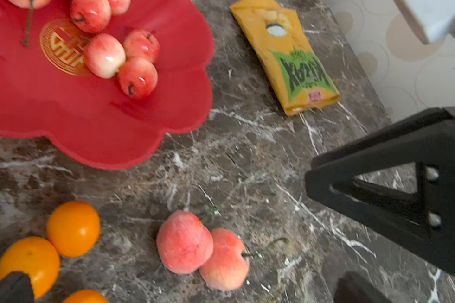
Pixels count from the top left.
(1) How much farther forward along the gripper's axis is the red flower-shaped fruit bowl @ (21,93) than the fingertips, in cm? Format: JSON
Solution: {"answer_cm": 16.3}
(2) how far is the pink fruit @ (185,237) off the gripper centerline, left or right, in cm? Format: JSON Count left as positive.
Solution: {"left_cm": -0.2}
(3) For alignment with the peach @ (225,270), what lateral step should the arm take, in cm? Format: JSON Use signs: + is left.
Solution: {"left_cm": -3.3}
